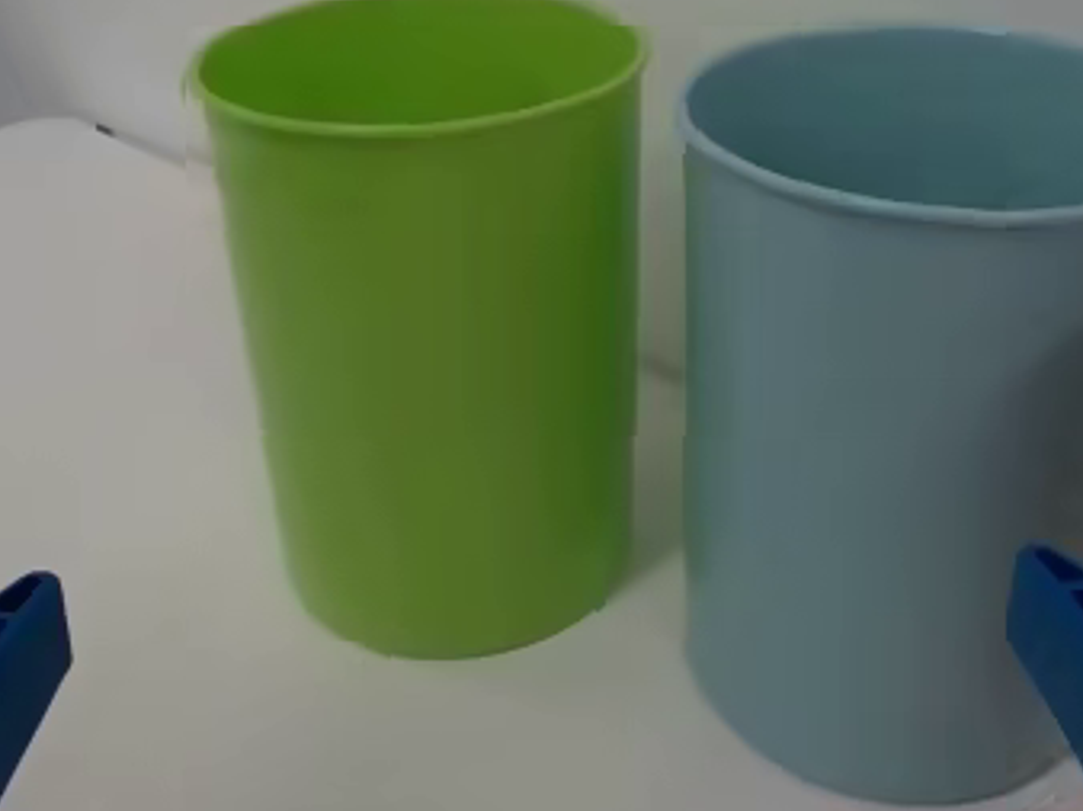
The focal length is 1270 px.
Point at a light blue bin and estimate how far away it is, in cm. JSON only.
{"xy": [917, 492], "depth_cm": 35.9}
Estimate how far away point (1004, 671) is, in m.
0.391
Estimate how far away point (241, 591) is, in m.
0.524
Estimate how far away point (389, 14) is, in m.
0.525
